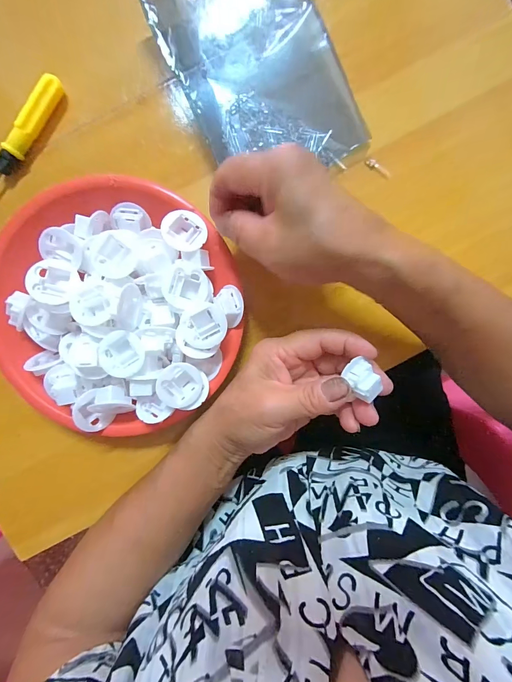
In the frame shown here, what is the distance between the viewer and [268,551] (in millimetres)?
206

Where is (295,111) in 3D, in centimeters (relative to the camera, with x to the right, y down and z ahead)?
(3.2, -18.7, 25.9)

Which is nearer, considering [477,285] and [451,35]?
[477,285]

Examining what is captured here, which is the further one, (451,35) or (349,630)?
(451,35)

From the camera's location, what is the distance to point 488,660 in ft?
0.435

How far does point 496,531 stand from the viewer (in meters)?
0.189

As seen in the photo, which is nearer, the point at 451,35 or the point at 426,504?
the point at 426,504

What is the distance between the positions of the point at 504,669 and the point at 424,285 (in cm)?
17.0

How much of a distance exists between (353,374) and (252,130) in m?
0.212

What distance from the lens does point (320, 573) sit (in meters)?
0.192

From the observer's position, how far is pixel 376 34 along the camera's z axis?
0.268m

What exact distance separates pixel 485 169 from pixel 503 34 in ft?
0.356

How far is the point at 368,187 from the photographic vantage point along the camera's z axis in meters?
0.272

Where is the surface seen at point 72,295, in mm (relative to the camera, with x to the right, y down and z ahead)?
(-129, -32, 223)

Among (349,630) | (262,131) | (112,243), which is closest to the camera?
(349,630)

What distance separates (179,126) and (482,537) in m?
0.363

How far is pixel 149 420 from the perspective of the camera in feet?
0.788

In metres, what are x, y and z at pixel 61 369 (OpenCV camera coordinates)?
(-0.146, 0.022, 0.239)

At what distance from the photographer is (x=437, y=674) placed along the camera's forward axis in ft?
0.465

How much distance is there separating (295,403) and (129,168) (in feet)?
0.769

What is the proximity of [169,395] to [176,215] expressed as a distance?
133 mm

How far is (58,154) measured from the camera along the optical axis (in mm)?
264

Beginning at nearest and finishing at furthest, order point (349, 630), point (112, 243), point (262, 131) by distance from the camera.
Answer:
point (349, 630) < point (112, 243) < point (262, 131)
